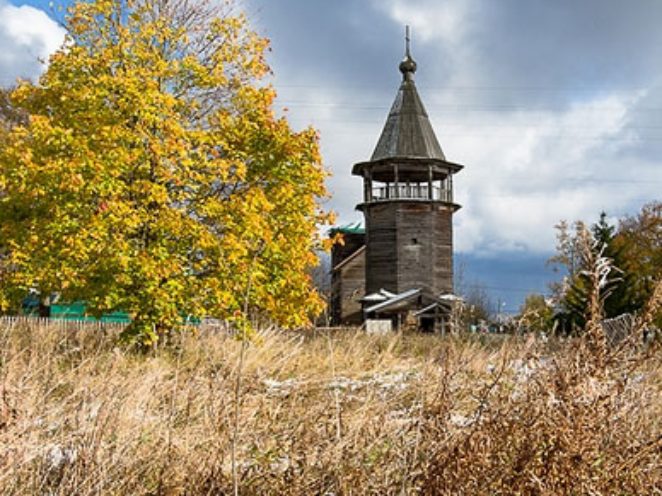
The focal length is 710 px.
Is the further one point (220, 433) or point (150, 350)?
point (150, 350)

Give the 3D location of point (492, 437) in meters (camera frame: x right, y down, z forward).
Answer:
(0.57, 0.66, 2.46)

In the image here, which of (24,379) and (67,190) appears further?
(67,190)

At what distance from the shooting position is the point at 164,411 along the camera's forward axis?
191 inches

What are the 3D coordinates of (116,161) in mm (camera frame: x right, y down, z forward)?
(-2886, -1182, 10018)

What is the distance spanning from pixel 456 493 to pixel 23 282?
365 inches

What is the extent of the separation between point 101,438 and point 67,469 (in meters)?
0.24

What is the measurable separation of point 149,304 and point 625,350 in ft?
29.4

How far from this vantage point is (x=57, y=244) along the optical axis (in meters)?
10.0

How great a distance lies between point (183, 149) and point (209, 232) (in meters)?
1.38

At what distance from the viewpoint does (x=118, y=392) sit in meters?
5.45

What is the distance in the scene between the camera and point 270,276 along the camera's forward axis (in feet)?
34.8

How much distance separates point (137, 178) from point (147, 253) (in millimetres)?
1551

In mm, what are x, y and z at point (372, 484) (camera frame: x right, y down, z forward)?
(152, 849, 2554)

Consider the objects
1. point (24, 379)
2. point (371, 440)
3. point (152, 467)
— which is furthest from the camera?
point (24, 379)

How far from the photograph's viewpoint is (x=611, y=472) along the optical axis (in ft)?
7.22

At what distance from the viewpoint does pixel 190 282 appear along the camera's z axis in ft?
34.5

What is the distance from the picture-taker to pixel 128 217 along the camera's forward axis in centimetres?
996

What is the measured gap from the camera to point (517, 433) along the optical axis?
2.42 metres

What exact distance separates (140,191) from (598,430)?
29.7 feet

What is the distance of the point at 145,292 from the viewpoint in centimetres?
1013

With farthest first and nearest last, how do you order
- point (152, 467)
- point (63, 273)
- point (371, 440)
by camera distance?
point (63, 273), point (152, 467), point (371, 440)

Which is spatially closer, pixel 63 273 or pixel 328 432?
pixel 328 432
